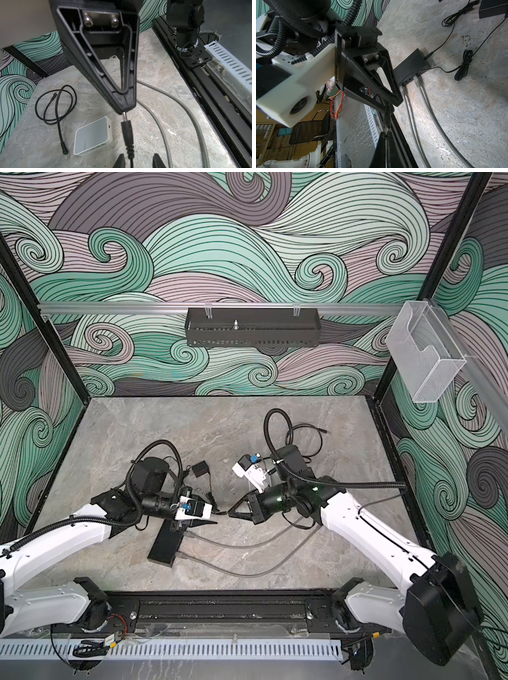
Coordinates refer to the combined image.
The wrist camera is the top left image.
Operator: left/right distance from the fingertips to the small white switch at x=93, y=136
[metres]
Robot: left by 0.118 meters
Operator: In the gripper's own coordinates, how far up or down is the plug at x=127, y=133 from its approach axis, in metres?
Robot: up by 0.023 meters
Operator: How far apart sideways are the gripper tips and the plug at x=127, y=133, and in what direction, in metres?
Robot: left by 0.008 meters
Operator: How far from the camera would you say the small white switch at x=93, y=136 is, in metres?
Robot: around 0.295 meters
